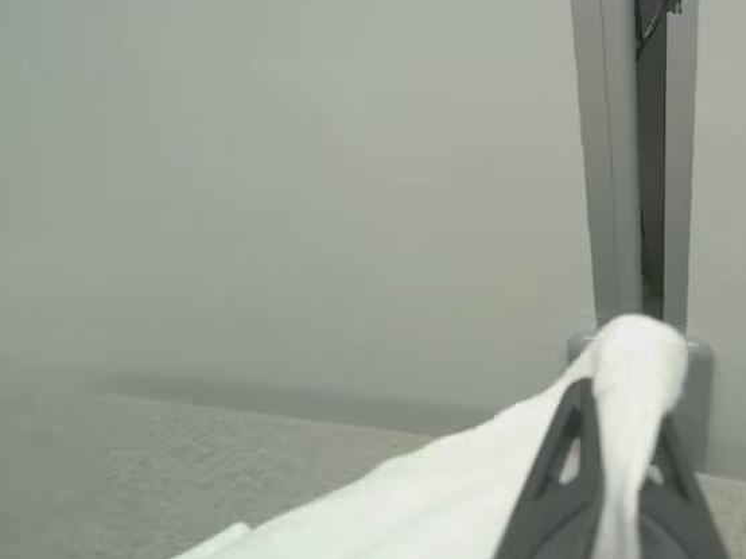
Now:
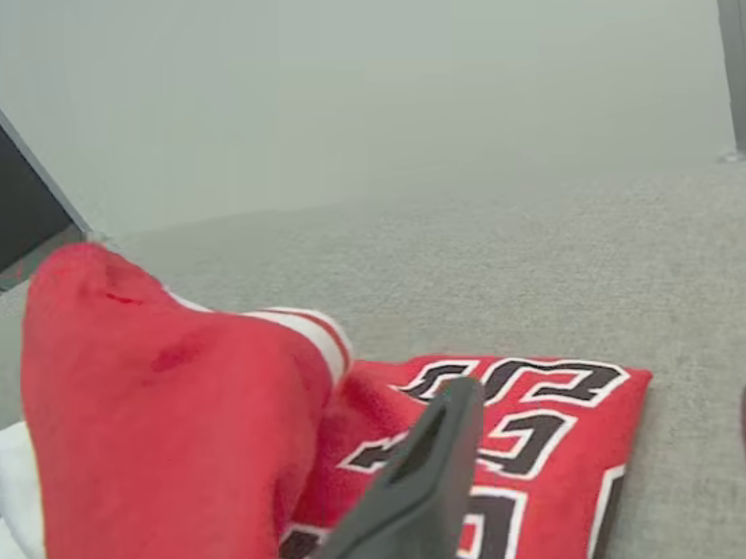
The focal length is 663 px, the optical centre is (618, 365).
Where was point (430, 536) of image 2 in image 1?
out of view
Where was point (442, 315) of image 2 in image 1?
out of view
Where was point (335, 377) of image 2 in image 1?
out of view
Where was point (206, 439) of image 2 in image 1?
out of view
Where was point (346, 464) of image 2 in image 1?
out of view
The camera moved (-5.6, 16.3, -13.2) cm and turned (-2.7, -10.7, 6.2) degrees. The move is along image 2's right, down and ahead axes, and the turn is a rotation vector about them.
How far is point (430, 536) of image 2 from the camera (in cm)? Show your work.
In image 1: out of view, so can't triangulate
Depth: about 8.1 cm
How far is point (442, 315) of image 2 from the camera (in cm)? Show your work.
In image 1: out of view, so can't triangulate
Depth: about 28.2 cm
